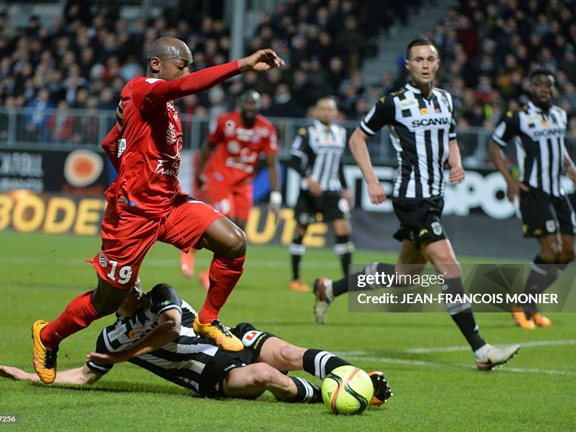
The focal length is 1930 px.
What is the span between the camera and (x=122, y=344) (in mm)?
11265

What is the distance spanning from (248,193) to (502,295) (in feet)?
16.0

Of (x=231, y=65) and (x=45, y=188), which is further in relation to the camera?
(x=45, y=188)

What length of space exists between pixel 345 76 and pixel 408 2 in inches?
183

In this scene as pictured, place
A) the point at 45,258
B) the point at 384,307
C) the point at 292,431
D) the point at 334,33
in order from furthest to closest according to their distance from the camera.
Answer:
the point at 334,33 → the point at 45,258 → the point at 384,307 → the point at 292,431

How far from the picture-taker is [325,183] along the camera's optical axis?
2642 cm

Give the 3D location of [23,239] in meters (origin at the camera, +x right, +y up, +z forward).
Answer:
(-4.85, -0.44, 35.40)

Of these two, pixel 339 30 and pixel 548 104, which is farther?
pixel 339 30

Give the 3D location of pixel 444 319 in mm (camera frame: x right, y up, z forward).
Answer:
(1711, -1131, 21080)

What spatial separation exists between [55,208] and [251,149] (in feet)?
48.3

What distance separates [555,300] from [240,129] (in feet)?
15.1

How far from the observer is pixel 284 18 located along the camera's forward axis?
155 ft

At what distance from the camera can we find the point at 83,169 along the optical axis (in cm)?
4071

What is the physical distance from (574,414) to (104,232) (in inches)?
119

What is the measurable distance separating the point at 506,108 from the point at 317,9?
9828 millimetres

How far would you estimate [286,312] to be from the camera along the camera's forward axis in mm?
20125

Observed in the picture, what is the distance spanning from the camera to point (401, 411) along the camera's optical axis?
11.0 metres

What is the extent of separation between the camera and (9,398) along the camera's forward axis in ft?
35.8

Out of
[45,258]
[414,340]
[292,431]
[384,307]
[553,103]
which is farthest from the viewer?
[553,103]

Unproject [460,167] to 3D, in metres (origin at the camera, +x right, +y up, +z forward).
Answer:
(1.37, 0.39, 15.31)

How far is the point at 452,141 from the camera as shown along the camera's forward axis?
15.8m

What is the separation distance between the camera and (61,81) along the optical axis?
4934 cm

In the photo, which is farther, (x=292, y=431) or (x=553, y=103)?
(x=553, y=103)
